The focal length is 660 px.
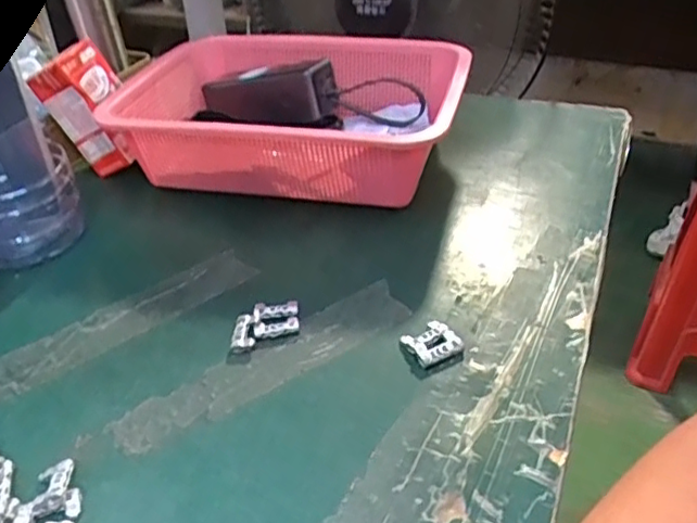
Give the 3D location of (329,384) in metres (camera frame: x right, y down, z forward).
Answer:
(-0.012, 0.075, 0.399)

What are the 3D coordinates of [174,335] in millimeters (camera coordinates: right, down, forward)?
(-116, 50, 438)

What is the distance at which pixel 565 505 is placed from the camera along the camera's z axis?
46.01 inches

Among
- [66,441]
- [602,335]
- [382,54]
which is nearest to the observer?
[66,441]

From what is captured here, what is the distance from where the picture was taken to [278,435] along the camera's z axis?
36.9cm

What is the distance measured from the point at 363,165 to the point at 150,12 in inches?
64.03

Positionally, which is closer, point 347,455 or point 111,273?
point 347,455

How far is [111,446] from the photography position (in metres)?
0.369

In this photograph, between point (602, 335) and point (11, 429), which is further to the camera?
point (602, 335)

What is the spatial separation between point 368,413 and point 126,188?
1.131ft

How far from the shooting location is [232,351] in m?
0.422

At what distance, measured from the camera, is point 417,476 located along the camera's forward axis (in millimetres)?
342

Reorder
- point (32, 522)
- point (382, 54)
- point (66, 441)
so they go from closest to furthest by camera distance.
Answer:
point (32, 522) → point (66, 441) → point (382, 54)

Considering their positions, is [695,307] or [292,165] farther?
[695,307]

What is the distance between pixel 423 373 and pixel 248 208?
0.240 meters

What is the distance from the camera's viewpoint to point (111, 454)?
0.366m

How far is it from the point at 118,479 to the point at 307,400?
11.1 centimetres

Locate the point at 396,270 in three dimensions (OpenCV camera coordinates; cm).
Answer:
(3.6, 0.7, 48.7)

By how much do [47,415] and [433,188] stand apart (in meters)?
0.351

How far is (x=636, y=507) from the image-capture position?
0.877 feet

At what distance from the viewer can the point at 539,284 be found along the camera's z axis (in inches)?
18.35

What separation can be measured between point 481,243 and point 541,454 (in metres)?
0.190

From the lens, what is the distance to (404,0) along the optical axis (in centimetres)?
72.9
